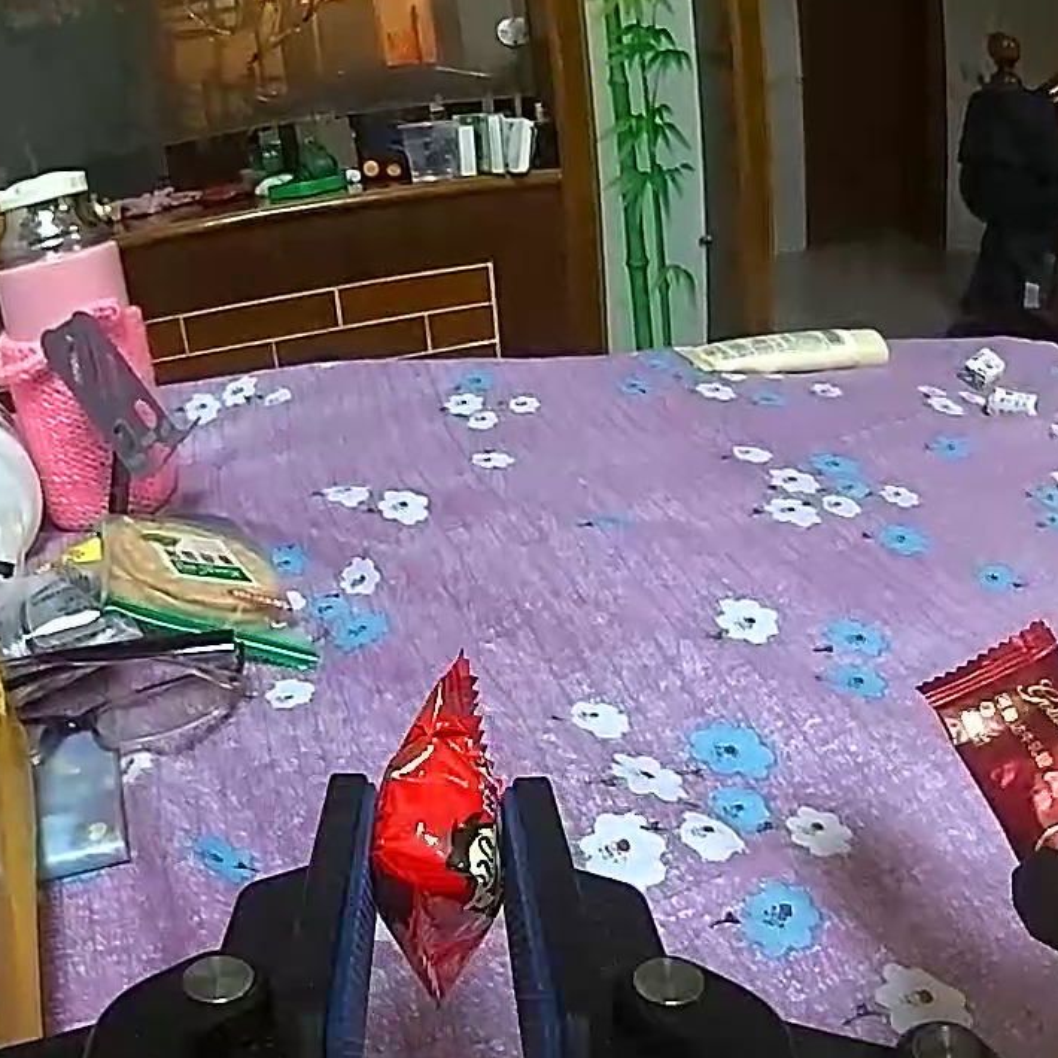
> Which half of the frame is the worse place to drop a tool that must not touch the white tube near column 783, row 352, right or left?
Right
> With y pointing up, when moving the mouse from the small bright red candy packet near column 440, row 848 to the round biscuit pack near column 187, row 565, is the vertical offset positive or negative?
Positive
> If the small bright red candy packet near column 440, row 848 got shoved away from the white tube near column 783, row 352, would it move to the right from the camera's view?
No
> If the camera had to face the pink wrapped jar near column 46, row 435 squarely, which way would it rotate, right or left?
Left
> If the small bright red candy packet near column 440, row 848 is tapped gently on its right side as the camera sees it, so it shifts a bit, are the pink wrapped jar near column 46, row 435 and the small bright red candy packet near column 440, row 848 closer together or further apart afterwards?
Closer together
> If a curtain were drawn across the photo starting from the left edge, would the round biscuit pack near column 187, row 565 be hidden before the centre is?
Yes
